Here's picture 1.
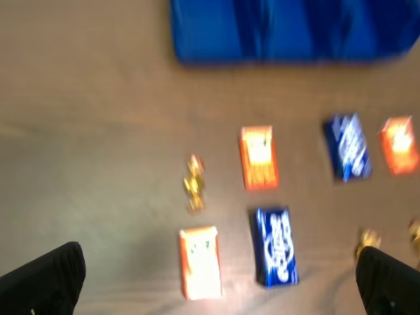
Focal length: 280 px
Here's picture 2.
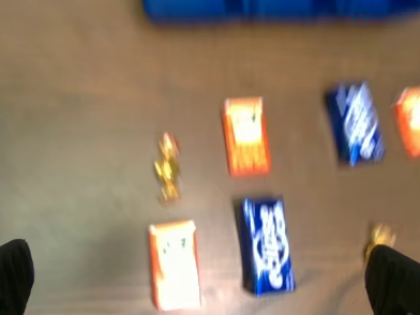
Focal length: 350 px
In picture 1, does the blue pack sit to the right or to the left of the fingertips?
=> right
